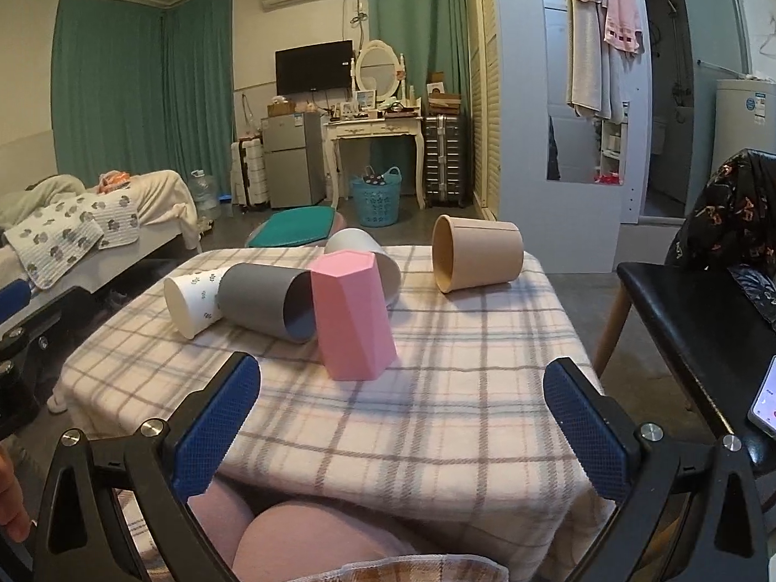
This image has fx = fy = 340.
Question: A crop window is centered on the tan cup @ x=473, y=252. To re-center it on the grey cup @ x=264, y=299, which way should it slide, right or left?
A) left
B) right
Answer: A

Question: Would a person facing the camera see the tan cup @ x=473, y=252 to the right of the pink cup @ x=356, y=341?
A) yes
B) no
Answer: B

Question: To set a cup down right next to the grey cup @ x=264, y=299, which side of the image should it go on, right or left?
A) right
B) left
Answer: B

